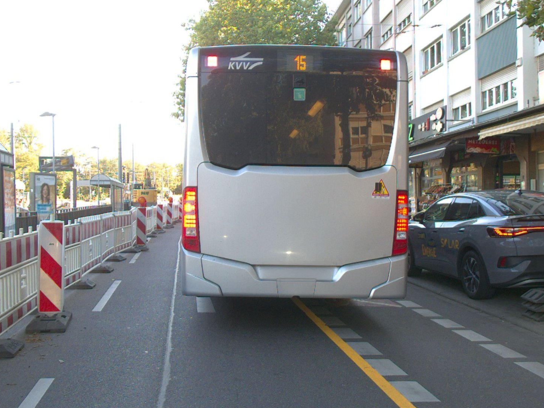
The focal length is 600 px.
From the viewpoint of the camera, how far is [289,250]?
647cm

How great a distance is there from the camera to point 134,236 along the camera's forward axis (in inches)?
679

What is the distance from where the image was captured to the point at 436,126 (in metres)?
23.2

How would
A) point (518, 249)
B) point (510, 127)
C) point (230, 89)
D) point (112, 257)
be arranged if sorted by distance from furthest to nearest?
point (510, 127) → point (112, 257) → point (518, 249) → point (230, 89)

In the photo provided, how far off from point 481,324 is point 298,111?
11.5ft

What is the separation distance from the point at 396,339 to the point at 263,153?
2387 mm

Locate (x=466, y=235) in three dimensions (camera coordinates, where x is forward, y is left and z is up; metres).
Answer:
(9.58, -3.04, -0.47)

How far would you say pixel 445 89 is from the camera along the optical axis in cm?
2730

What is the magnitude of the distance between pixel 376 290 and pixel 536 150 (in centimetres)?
1569

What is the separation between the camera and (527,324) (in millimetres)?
7706

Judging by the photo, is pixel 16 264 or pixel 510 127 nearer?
pixel 16 264

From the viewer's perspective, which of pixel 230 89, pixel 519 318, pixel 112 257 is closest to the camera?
pixel 230 89

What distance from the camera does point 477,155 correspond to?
23.9 m

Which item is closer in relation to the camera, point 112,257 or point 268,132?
point 268,132

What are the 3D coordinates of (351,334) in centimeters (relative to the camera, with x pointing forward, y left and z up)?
(696, -90, -142)

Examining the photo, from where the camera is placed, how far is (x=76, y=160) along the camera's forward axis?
28822mm

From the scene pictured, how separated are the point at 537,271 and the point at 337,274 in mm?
3702

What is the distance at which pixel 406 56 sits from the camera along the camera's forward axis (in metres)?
6.65

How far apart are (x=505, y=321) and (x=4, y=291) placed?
239 inches

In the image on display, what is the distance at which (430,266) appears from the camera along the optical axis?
11.3 meters

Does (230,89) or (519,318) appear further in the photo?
(519,318)

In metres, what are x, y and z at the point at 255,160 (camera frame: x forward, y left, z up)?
(6.47, 0.19, 0.45)

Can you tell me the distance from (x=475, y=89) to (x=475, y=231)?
1545cm
